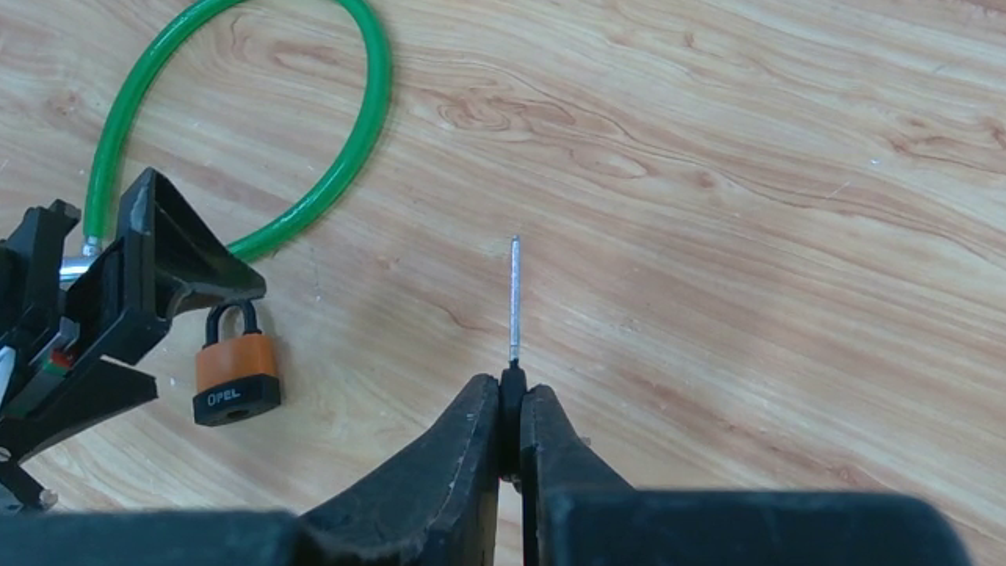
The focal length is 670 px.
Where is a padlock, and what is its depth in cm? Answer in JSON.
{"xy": [238, 383], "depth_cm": 36.1}
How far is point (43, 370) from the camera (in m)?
0.22
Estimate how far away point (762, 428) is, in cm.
32.2
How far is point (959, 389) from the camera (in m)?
0.31
